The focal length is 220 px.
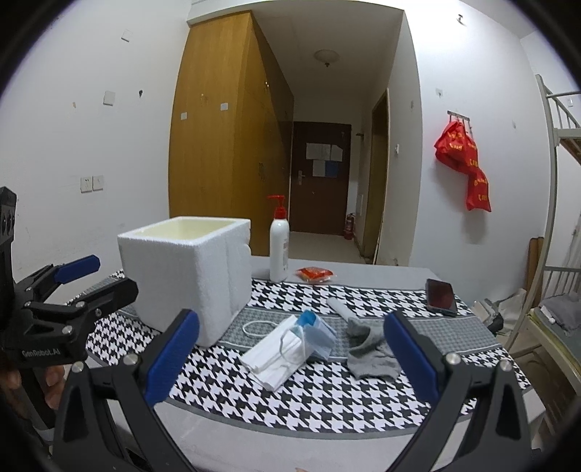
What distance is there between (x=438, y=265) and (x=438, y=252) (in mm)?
105

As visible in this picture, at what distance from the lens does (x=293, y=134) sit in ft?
12.092

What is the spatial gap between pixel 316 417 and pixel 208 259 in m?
0.233

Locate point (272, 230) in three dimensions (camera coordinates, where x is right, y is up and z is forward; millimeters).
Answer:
(-40, 38, 493)

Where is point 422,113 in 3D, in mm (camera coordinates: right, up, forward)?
(854, 873, 1067)

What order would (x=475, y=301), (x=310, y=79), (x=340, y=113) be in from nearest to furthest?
(x=475, y=301) < (x=310, y=79) < (x=340, y=113)

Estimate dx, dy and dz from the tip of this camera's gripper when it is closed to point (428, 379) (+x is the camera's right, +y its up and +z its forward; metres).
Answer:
(0.050, -0.012, -0.070)

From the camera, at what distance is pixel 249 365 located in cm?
26.1

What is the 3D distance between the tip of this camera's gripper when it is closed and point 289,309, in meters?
0.300

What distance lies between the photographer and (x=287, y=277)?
0.552m

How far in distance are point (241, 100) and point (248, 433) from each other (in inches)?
72.18

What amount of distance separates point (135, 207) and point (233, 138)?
84.6 centimetres

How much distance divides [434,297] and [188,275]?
0.502 metres

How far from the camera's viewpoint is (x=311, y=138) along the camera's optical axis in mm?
3660

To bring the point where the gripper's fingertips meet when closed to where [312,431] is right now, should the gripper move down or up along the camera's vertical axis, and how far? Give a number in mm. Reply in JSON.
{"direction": "down", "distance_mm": 160}

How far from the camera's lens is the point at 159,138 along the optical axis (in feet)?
4.427

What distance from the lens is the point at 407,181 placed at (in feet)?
4.725

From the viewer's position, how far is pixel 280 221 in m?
0.497

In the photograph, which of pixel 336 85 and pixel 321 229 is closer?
pixel 336 85

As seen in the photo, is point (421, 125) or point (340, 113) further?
point (340, 113)

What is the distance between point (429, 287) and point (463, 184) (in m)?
1.189

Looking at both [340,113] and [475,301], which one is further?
[340,113]

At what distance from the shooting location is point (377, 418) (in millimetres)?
185

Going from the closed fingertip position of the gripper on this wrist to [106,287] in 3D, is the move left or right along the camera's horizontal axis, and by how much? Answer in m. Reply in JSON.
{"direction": "left", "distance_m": 0.122}

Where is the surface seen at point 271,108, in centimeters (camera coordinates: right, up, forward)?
(-22.1, 160.8, 220.9)

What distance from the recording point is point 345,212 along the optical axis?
3.950m

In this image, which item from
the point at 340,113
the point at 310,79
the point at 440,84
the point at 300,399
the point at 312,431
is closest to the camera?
the point at 312,431
